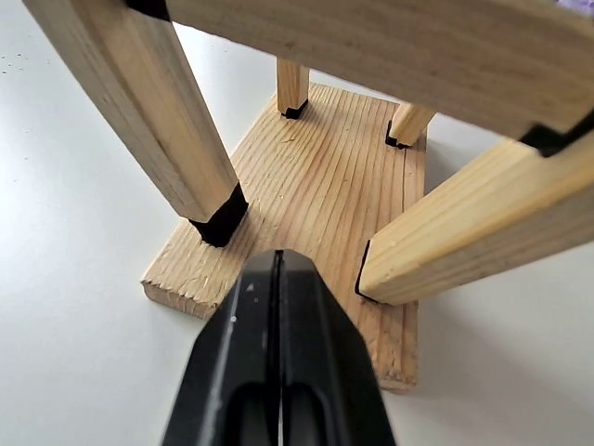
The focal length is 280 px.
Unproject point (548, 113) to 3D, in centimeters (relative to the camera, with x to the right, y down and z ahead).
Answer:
(5.7, -2.7, 6.1)

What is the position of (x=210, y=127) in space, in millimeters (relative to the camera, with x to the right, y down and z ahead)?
(-31, -45, 113)

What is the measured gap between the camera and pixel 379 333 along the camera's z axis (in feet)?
0.390

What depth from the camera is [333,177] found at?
0.187 meters

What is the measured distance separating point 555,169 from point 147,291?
0.154 metres

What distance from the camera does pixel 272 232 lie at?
0.146m

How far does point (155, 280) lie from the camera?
0.126 meters

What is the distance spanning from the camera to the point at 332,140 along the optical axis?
0.706ft

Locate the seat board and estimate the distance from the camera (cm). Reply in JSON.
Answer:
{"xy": [326, 186], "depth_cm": 17.9}

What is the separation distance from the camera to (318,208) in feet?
0.531

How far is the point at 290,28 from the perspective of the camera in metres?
0.061

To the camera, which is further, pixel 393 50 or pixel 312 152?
pixel 312 152

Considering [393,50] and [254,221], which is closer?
[393,50]

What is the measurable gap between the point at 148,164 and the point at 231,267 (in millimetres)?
55

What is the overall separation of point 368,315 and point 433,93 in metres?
0.088

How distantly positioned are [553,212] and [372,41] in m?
0.058

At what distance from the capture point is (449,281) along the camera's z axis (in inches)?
3.69

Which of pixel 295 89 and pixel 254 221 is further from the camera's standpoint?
pixel 295 89
